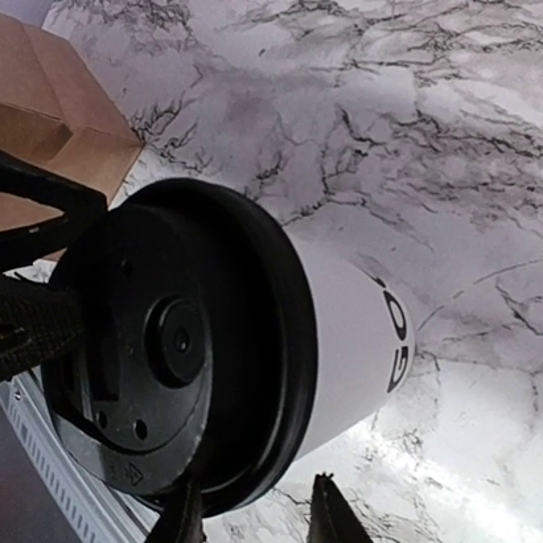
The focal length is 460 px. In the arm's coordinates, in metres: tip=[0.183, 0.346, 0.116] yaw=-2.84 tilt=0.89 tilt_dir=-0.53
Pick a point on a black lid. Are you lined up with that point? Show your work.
Black lid: at (192, 377)
Where the gripper would land if lowered vertically: (255, 501)
Offset right in the image ~ -0.006 m
Offset up in the image ~ 0.029 m
Image right, in the arm's axes = (cos(yaw), sin(yaw)) = (cos(-2.84), sin(-2.84)) = (-0.955, -0.297)
Image up, in the arm's axes = (-sin(yaw), cos(yaw)) = (0.297, -0.955)
Move = offset right * image right + offset up * image up = -0.006 * (-0.955, -0.297) + 0.029 * (0.297, -0.955) = (0.014, -0.026) m
Goal = tip + move = (0.183, 0.346) + (0.014, -0.026) = (0.197, 0.320) m
Length of the move = sqrt(0.014**2 + (-0.026)**2) = 0.030 m
Lined up (within 0.02 m)? 0.030 >= 0.02, so no
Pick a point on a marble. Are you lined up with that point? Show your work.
Marble: at (468, 132)
Where the gripper would land if lowered vertically: (255, 501)
Offset right in the image ~ 0.033 m
Offset up in the image ~ 0.120 m
Image right, in the arm's axes = (cos(yaw), sin(yaw)) = (cos(-2.84), sin(-2.84)) = (-0.955, -0.297)
Image up, in the arm's axes = (-sin(yaw), cos(yaw)) = (0.297, -0.955)
Move = offset right * image right + offset up * image up = 0.033 * (-0.955, -0.297) + 0.120 * (0.297, -0.955) = (0.004, -0.124) m
Goal = tip + move = (0.183, 0.346) + (0.004, -0.124) = (0.187, 0.222) m
Length of the move = sqrt(0.004**2 + (-0.124)**2) = 0.124 m
Lined up (within 0.02 m)? 0.124 >= 0.02, so no
